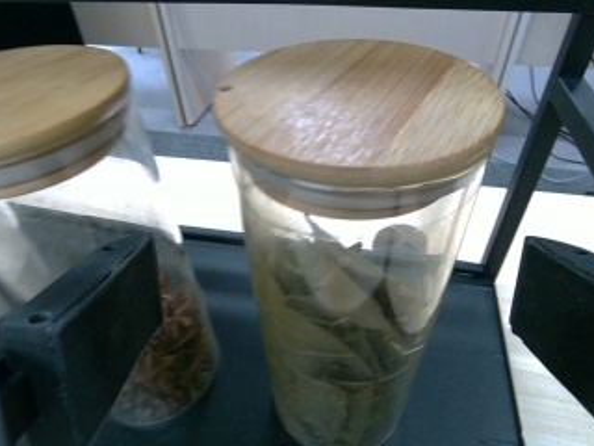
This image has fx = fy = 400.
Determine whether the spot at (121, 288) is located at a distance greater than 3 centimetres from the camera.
Yep
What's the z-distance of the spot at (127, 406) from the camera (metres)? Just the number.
0.182
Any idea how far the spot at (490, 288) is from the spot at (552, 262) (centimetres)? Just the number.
18.1
